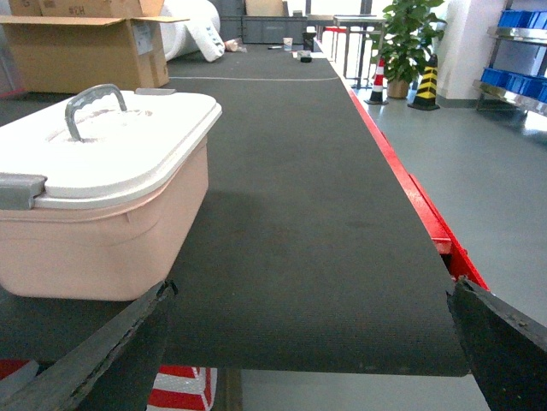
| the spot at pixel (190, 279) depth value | 43cm |
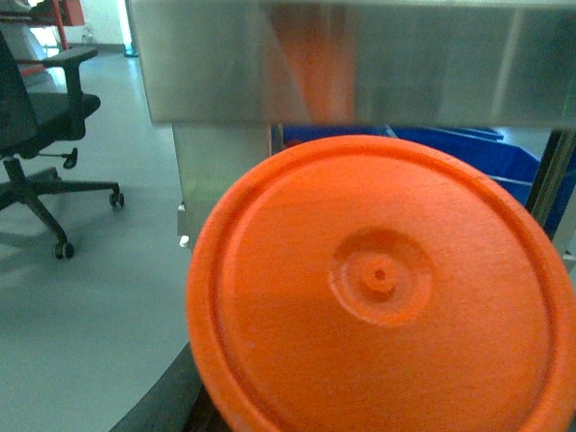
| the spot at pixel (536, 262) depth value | 6cm |
